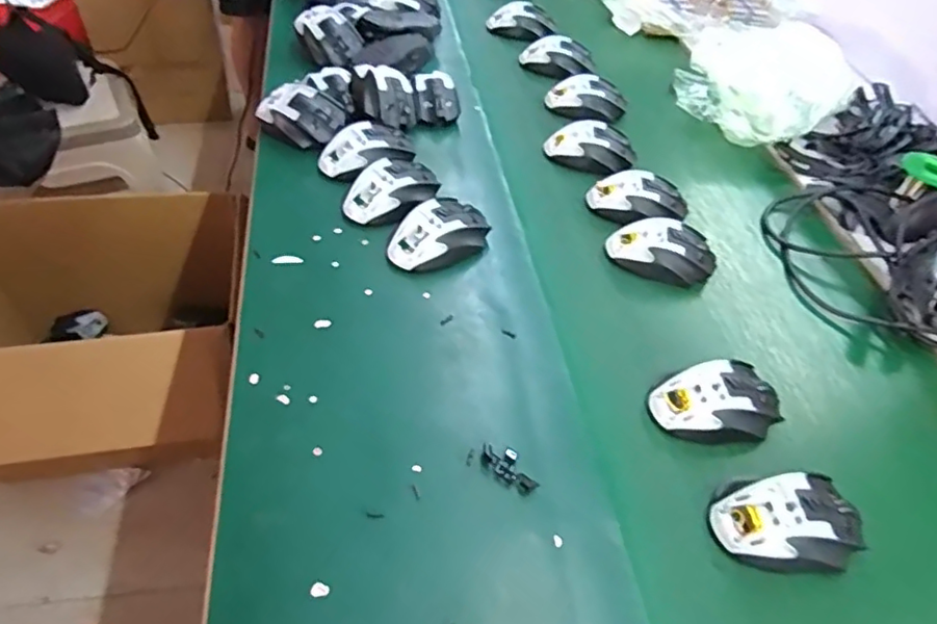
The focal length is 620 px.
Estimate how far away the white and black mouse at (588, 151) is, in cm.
80.5
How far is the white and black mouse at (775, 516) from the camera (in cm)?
48.1
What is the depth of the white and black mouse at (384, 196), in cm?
69.7
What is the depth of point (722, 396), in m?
0.536
